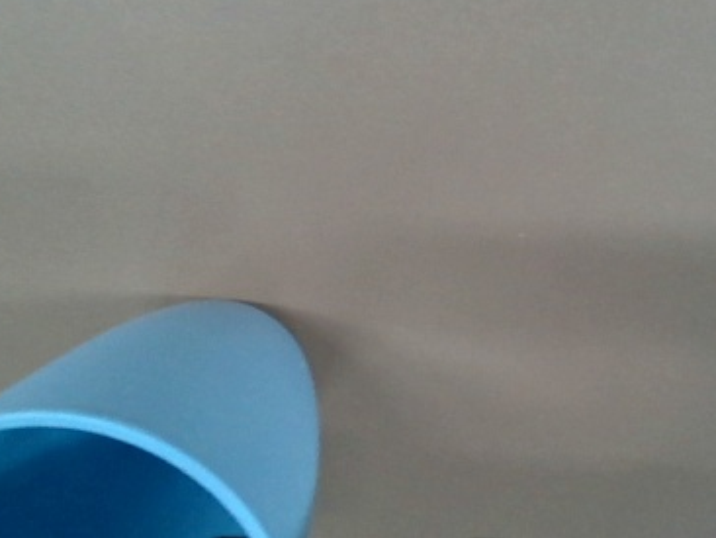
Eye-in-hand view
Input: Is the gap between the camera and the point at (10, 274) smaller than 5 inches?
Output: No.
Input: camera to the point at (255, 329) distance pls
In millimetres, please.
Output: ~208 millimetres.
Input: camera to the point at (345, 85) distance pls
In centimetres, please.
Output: ~21 centimetres.
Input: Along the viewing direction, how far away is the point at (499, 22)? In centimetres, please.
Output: ~20 centimetres.
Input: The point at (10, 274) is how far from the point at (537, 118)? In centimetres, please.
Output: ~16 centimetres.
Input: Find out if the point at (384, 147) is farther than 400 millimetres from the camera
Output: No.
